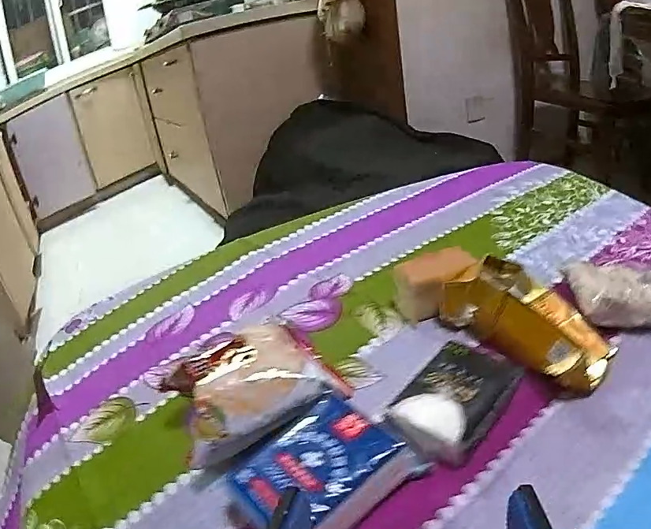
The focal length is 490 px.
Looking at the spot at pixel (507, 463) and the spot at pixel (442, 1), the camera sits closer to the spot at pixel (507, 463).
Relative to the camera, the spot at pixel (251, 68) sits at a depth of 1.499 m.
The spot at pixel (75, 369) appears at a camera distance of 0.354 m.
